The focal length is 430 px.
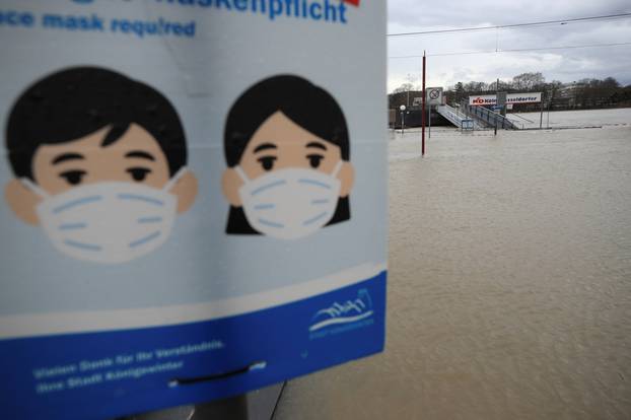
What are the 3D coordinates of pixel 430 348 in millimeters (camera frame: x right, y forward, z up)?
(773, 2861, -929)

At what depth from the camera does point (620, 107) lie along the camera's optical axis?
6894 cm

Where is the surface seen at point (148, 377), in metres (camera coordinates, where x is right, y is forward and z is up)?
(-0.43, 1.09, -0.43)

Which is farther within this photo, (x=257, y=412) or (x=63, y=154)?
(x=257, y=412)

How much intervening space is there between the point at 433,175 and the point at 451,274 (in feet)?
20.7

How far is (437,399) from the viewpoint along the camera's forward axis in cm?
238

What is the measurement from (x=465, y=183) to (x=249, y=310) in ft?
27.2

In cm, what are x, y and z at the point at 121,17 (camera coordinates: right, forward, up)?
(-43, 95, 43)

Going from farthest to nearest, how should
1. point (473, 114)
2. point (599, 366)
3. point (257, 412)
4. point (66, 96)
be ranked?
point (473, 114), point (599, 366), point (257, 412), point (66, 96)

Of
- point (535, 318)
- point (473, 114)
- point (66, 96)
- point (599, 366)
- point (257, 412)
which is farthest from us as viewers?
point (473, 114)

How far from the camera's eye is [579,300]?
11.3ft

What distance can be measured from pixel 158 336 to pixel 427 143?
20.3 m

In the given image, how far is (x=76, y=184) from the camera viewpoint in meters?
0.98

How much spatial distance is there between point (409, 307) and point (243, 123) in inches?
106

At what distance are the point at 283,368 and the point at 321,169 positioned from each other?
575 millimetres

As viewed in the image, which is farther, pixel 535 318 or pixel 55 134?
pixel 535 318

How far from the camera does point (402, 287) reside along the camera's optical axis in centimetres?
382

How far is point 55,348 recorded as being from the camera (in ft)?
3.35

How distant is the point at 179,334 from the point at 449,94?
237ft

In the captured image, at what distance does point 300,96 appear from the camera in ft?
3.77

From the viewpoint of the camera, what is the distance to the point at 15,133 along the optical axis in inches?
36.5

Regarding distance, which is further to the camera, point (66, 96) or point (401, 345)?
point (401, 345)

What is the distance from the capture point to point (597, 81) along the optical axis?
3000 inches
